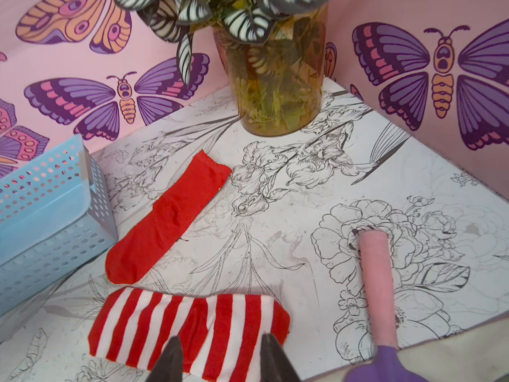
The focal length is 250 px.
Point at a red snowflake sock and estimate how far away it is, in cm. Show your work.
Pixel: (136, 253)
Edges: (111, 281), (217, 163)
Size in the image = sqrt((217 - 111)^2 + (281 - 163)^2) = 159 px
Real size: about 21.5 cm
Depth = focal length * real size / size in the image = 250 * 21.5 / 159 = 33.8 cm
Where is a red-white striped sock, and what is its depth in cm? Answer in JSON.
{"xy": [220, 325], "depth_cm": 25.1}
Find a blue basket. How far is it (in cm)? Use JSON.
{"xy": [36, 225], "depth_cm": 47.4}
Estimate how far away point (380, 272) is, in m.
0.234
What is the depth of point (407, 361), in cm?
20.1
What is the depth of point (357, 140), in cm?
35.6
